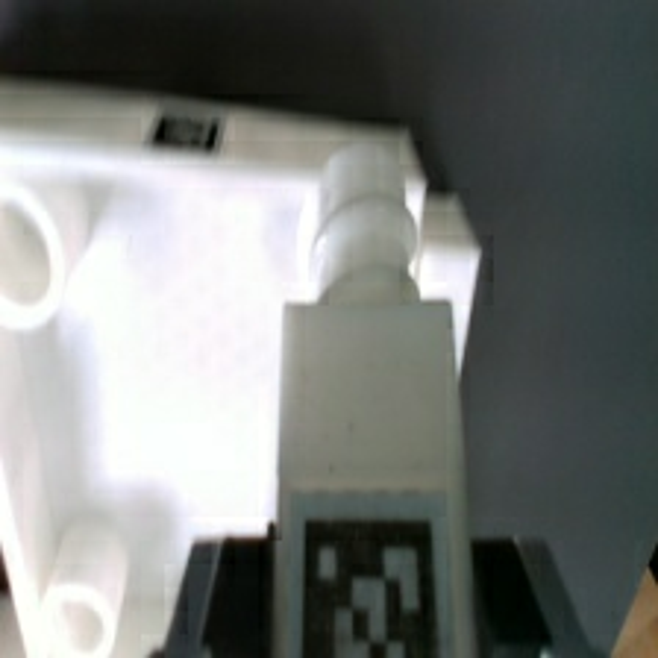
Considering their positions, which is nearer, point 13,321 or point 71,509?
point 13,321

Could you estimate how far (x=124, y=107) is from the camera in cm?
17.2

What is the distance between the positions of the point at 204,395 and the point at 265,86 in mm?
86

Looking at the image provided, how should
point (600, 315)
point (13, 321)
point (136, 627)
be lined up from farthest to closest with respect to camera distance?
1. point (136, 627)
2. point (600, 315)
3. point (13, 321)

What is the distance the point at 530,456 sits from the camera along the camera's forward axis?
0.24 metres

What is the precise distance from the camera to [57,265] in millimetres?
188

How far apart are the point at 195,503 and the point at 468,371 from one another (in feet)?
0.46

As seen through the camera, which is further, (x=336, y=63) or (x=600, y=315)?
(x=600, y=315)

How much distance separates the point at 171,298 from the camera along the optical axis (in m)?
0.20

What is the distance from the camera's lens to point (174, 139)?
0.550 feet

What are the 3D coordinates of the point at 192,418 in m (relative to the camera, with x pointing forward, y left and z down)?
(0.218, 0.066, 0.025)

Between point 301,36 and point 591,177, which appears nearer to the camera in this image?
point 301,36

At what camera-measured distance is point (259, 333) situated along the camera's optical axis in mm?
207

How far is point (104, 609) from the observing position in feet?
0.74

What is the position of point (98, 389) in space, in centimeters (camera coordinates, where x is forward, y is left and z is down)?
(20.8, 10.5, 1.6)

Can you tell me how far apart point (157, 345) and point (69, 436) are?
0.169 ft

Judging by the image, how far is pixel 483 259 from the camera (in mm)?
205

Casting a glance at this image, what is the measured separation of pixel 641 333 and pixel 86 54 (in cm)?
25.0

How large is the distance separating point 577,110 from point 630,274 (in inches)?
2.27

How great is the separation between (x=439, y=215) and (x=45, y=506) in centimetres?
20.1

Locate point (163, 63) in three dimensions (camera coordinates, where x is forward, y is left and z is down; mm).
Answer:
(170, 62, -53)

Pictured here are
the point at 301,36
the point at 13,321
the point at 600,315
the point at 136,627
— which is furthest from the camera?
the point at 136,627

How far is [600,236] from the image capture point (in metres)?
0.20
